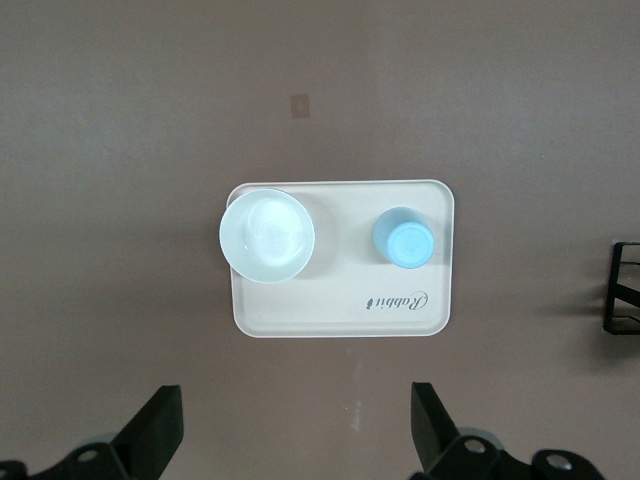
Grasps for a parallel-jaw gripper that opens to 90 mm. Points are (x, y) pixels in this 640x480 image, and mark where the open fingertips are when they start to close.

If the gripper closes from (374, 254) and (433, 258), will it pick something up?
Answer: Yes

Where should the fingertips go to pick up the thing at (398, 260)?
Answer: [[379, 259], [426, 213]]

